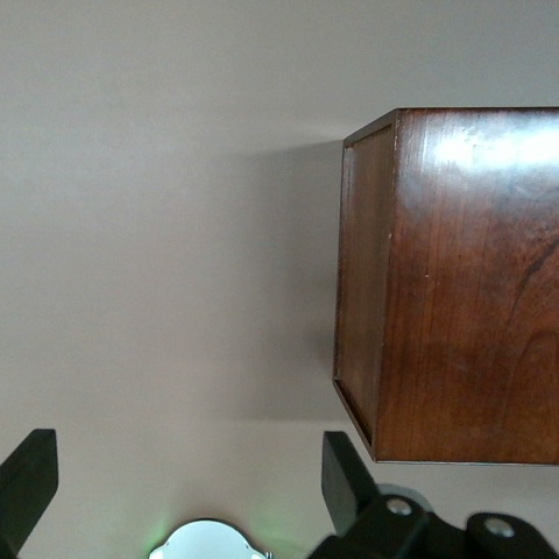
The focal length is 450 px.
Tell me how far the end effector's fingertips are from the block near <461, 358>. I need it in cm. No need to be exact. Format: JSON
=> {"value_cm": 36}
